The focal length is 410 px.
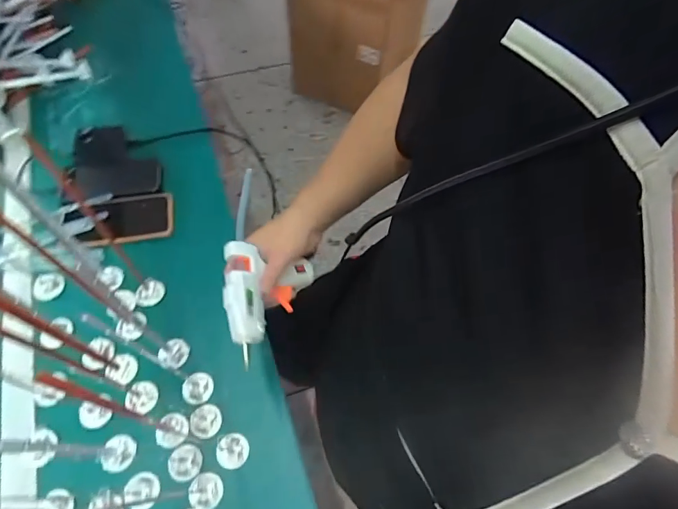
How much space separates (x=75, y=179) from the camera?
0.66m

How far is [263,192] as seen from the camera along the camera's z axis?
1579 mm

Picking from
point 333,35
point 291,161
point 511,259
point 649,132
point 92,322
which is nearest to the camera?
point 649,132

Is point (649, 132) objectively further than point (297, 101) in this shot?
No

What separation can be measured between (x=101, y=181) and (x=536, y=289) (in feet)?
2.38

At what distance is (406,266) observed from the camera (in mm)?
696

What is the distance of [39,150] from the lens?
684 mm

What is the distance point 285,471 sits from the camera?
1.718 ft

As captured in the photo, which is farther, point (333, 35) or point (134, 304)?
point (333, 35)

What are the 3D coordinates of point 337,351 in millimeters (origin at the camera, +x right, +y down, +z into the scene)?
(-3, 167, 714)

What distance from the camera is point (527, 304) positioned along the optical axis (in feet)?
2.18

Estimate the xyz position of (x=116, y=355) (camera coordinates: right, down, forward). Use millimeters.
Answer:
(-300, 136, 554)

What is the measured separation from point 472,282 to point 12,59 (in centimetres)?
91.5

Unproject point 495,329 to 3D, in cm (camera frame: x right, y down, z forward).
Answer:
(25.6, 12.3, 67.6)

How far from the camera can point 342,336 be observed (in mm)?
713

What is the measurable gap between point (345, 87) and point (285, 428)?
1.37 metres

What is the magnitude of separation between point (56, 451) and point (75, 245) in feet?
0.94

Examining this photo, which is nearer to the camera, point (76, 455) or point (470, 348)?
point (76, 455)

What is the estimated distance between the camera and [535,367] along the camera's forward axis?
65.4 centimetres

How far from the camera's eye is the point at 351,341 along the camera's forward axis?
71.3 centimetres

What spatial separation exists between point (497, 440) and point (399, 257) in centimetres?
32.1

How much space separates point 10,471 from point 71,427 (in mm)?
68

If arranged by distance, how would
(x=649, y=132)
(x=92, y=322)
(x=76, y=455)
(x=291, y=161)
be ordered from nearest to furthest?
(x=649, y=132), (x=76, y=455), (x=92, y=322), (x=291, y=161)
